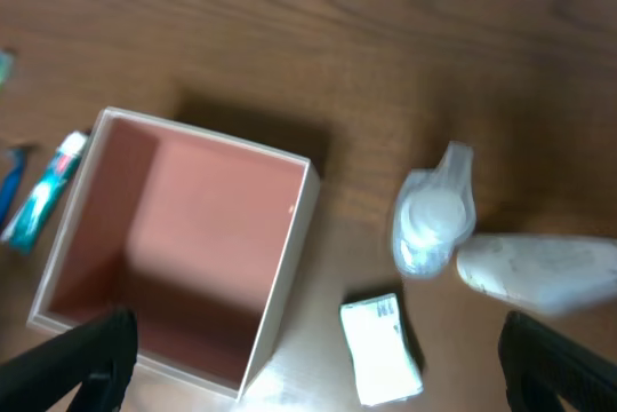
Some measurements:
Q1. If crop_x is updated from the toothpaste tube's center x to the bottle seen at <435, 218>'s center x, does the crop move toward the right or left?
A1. Right.

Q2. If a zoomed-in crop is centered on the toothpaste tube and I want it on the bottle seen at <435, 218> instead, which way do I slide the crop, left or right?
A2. Right.

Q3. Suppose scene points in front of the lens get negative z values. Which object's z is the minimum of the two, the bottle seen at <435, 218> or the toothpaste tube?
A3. The toothpaste tube.

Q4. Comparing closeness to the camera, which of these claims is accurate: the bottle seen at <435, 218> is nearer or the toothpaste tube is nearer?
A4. The bottle is nearer.

